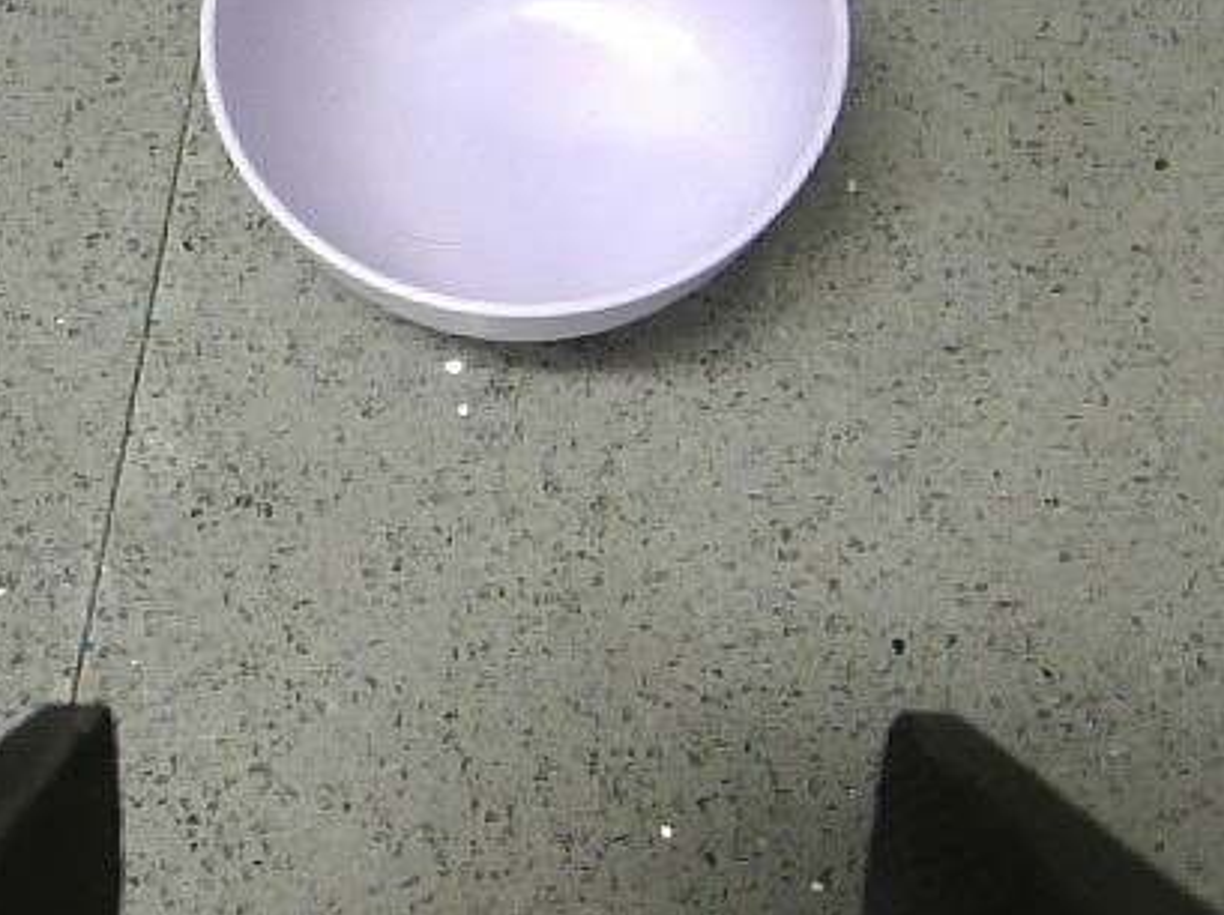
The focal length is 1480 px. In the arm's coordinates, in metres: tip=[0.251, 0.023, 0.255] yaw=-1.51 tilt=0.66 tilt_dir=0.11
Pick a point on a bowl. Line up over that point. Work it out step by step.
Bowl: pixel (525, 16)
Where the gripper would land: (516, 863)
Offset right in the picture ≈ -0.001 m
Offset up in the picture ≈ 0.196 m
Picture right, in the arm's axes = (cos(yaw), sin(yaw)) = (cos(-1.51), sin(-1.51)) = (0.061, -0.998)
Picture up, in the arm's axes = (-sin(yaw), cos(yaw)) = (0.998, 0.061)
Move = offset right * picture right + offset up * picture up = -0.001 * (0.061, -0.998) + 0.196 * (0.998, 0.061) = (0.196, 0.013) m
Target = tip + move = (0.251, 0.023) + (0.196, 0.013) = (0.447, 0.036) m
Length of the move = sqrt(0.196^2 + 0.013^2) = 0.196 m
Already lined up (within 0.02 m)? 0.196 >= 0.02, so no
